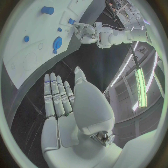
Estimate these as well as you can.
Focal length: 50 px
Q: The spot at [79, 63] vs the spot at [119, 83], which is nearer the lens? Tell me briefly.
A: Should be the spot at [79, 63].
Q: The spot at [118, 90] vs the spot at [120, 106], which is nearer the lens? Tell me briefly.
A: Should be the spot at [120, 106].
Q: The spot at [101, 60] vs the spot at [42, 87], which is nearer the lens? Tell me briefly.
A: Should be the spot at [42, 87].
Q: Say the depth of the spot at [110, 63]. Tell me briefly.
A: The spot at [110, 63] sits about 90.5 centimeters away.
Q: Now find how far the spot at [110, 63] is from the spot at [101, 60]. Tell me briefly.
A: I'd say 24.2 centimeters.
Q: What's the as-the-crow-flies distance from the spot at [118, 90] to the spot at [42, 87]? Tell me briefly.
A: It's about 357.6 centimeters.
